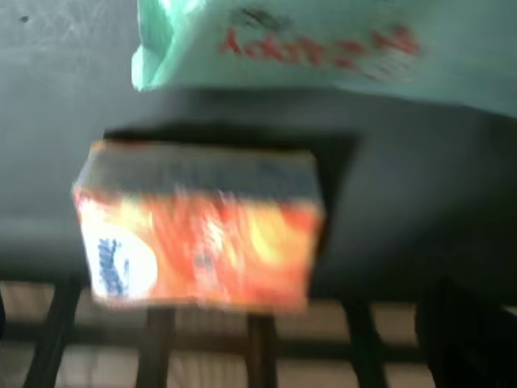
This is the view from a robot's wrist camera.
1. A guess about which side of the orange tissue pack the green packet at column 441, row 0 is on turned out correct. Which side was guessed, left or right? Format: JSON
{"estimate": "right"}
2. If the green packet at column 441, row 0 must leave the photo by the nearest side, which way does it travel, right or left? Format: JSON
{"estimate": "right"}
